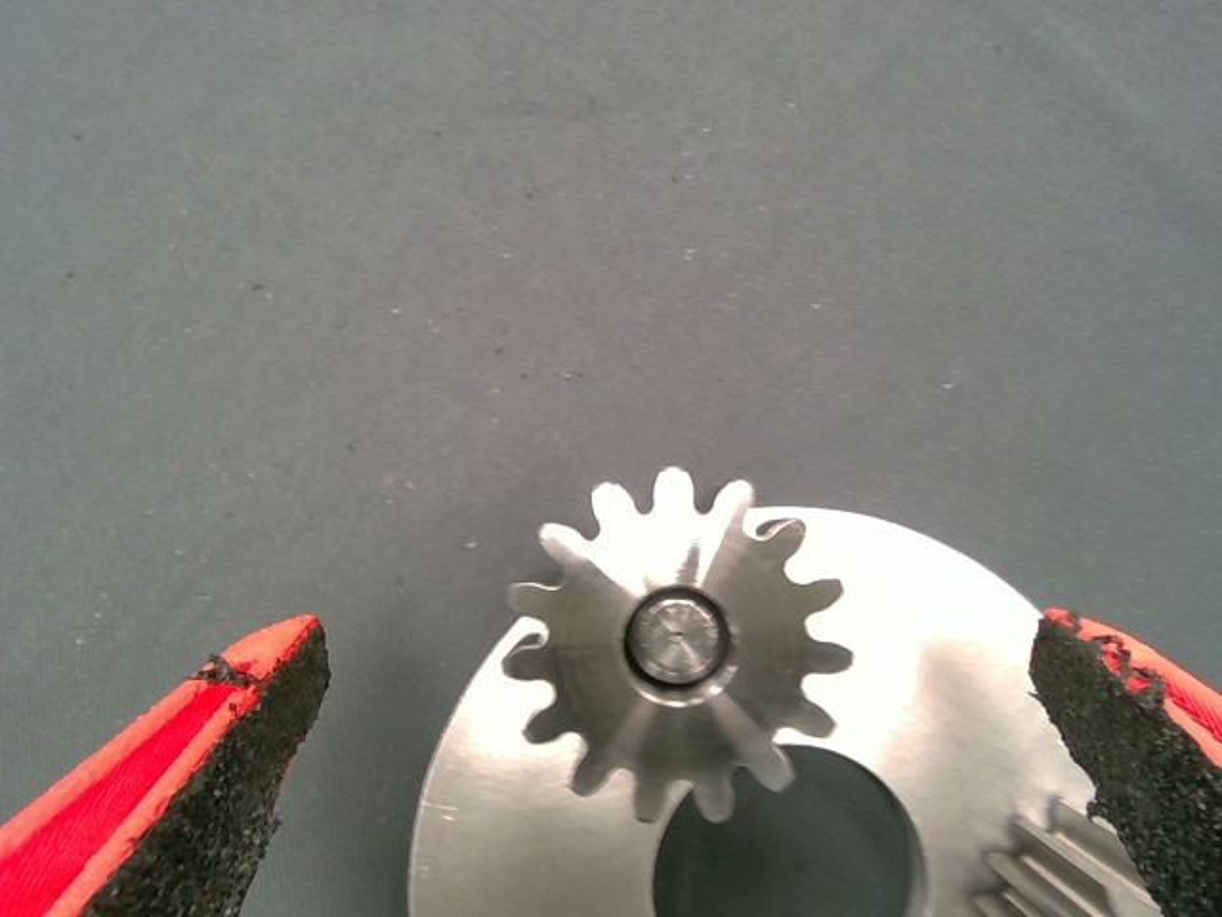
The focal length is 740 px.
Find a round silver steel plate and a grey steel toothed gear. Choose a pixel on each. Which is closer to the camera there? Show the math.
Round silver steel plate: pixel (900, 631), depth ≈ 13.8 cm
Grey steel toothed gear: pixel (674, 642), depth ≈ 9.9 cm
Comparison: 9.9 < 13.8
Answer: grey steel toothed gear
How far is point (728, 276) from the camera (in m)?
0.153
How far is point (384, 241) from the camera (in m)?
0.149
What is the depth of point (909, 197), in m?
0.155
